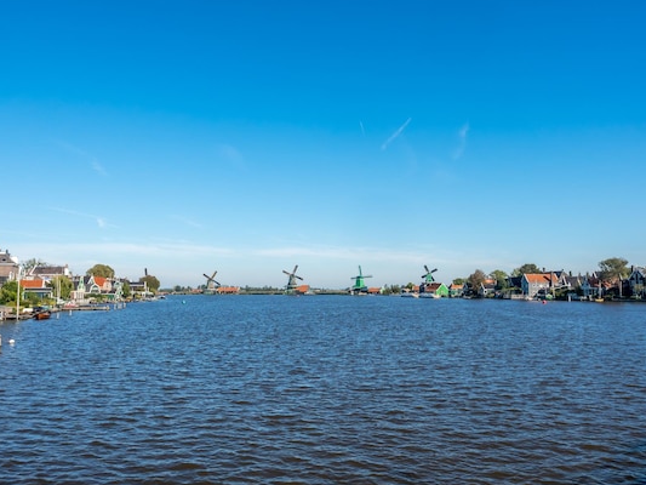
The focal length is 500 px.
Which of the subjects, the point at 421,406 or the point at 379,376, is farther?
the point at 379,376

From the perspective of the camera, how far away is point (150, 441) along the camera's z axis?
1785 centimetres

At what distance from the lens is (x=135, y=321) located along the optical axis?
78.0 m

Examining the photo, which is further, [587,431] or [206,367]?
[206,367]

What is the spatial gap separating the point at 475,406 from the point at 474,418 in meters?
2.16

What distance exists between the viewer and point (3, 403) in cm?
2319

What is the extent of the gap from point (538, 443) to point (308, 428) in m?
8.44

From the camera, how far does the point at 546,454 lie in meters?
17.0

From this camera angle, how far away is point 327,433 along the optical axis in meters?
19.1

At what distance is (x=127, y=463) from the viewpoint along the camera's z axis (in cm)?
1572

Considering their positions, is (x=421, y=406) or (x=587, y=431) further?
(x=421, y=406)

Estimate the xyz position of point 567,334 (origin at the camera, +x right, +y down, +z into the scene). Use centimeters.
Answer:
(2798, 1054, 5818)

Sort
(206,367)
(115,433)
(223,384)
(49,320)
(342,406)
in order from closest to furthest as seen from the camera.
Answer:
(115,433), (342,406), (223,384), (206,367), (49,320)

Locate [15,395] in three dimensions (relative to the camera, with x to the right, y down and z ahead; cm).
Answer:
(-1532, 766, 2463)

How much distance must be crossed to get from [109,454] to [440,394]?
16.0 metres

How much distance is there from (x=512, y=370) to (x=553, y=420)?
12.1 meters

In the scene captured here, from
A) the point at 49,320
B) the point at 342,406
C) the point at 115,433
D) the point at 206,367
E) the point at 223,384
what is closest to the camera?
the point at 115,433

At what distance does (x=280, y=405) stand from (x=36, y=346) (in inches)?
1255

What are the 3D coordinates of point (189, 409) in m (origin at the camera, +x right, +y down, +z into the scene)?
(-5.98, 7.50, 22.38)

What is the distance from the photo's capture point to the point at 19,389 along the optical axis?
26023 mm

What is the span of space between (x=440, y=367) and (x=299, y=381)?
10.4 metres

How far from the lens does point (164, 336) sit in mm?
55370

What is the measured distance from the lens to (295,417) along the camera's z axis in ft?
69.5
